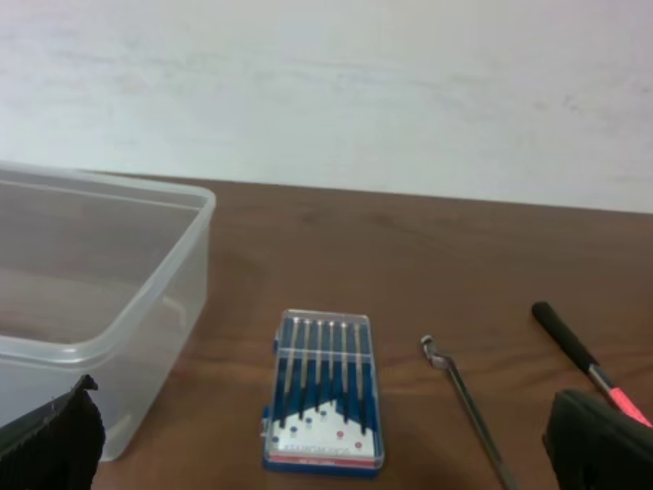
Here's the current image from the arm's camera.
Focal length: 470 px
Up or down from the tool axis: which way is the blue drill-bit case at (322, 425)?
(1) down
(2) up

(1) down

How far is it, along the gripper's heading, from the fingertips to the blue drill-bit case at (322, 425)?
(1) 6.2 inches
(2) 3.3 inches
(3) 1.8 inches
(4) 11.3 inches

(1) 6.2 inches

